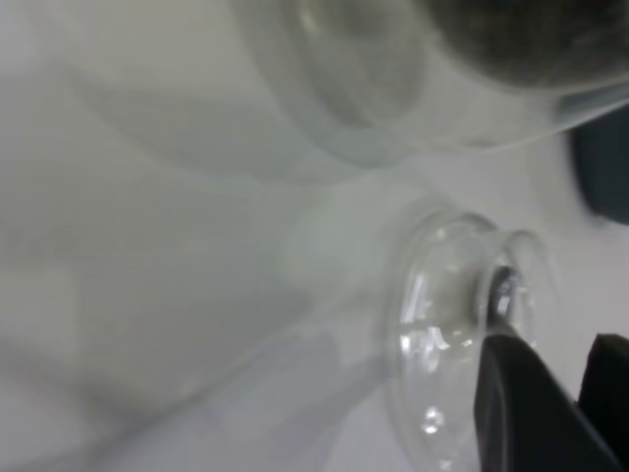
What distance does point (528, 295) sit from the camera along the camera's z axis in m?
0.258

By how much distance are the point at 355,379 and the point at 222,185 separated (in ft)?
0.218

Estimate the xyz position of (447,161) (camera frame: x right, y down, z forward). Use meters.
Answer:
(0.045, -0.029, 0.215)

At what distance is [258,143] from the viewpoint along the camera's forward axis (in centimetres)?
14.6

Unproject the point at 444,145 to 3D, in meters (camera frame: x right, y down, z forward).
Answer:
(0.044, -0.035, 0.214)

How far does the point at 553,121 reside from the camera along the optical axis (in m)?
0.297

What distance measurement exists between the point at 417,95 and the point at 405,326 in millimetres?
74

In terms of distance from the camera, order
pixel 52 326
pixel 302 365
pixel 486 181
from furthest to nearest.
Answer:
pixel 486 181
pixel 302 365
pixel 52 326

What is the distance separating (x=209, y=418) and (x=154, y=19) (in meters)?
0.085

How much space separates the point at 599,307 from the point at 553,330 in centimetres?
6.6

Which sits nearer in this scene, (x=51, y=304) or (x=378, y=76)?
(x=51, y=304)

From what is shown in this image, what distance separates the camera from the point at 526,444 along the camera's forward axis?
86 millimetres

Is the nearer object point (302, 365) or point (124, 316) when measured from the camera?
point (124, 316)

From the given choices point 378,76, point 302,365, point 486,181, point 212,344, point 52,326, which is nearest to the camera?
point 52,326

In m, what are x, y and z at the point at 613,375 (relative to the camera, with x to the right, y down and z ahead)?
(0.056, 0.025, 0.116)

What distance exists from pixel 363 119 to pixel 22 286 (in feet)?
0.351

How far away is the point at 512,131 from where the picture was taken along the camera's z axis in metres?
0.259

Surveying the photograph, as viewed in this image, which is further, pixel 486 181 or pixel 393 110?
pixel 486 181

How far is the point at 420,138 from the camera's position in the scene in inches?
7.93

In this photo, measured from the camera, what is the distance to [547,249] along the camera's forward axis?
0.915 ft

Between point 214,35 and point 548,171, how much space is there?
0.200 metres

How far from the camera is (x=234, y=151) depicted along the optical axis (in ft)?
0.460

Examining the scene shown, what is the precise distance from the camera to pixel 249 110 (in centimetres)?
14.5
